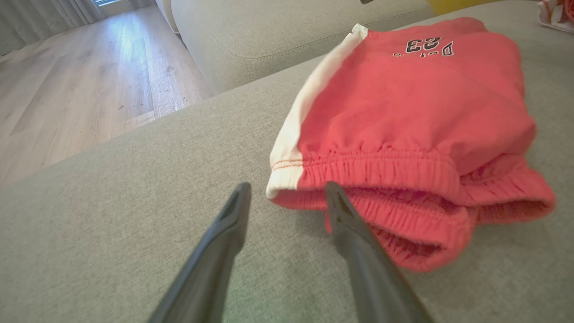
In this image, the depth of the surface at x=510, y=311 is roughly 0.093 metres.
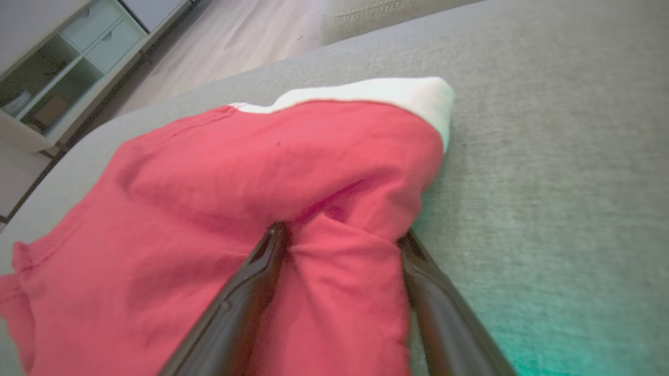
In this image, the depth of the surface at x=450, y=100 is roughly 0.103 metres.
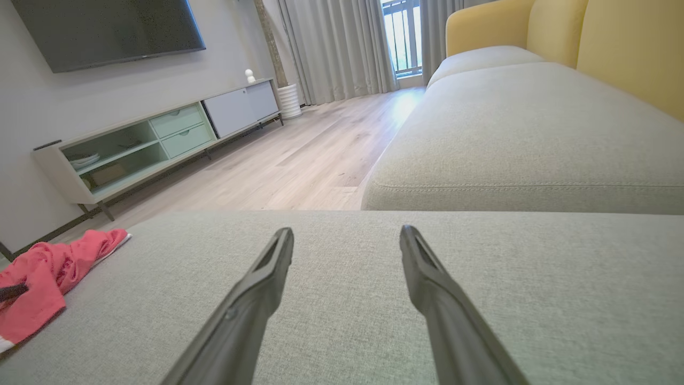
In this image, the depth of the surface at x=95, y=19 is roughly 1.595 metres.
